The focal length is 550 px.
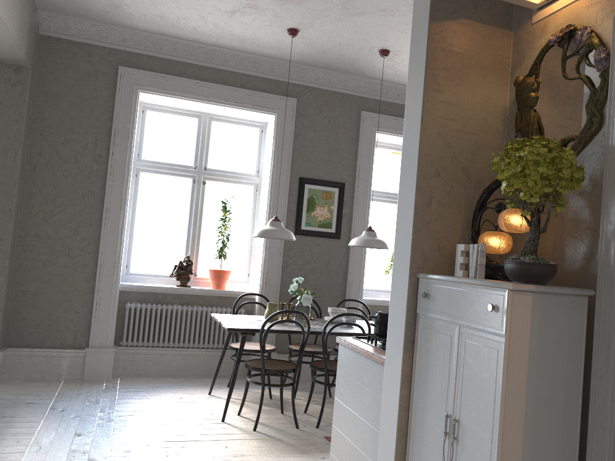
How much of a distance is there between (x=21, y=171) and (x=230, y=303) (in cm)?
231

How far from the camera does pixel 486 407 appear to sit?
1.89m

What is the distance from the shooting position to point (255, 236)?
466cm

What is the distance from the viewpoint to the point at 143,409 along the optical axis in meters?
4.41

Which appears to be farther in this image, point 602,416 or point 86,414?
point 86,414

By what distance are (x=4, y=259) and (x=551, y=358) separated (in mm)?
4538

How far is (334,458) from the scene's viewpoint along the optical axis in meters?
3.20

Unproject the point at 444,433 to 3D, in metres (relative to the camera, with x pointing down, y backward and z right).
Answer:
(0.79, -2.10, 0.53)

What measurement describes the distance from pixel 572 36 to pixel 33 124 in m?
4.58

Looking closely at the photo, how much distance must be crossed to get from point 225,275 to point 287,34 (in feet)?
8.07

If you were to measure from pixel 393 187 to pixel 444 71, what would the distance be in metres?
8.07

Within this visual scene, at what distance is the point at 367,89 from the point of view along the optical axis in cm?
604

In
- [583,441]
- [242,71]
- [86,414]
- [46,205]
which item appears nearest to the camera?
[583,441]

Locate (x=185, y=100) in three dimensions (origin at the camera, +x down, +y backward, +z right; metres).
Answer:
(-1.29, -5.49, -1.21)

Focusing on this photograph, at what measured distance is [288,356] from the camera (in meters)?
5.69

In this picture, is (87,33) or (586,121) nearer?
(586,121)

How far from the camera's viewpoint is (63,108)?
5.16m

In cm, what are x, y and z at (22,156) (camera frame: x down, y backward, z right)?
(-66, -495, -252)

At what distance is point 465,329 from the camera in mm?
2058

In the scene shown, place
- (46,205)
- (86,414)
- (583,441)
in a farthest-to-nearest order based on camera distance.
1. (46,205)
2. (86,414)
3. (583,441)

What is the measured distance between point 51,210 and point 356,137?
3.14 m

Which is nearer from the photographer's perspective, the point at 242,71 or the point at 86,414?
the point at 86,414

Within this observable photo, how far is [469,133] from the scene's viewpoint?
2538mm
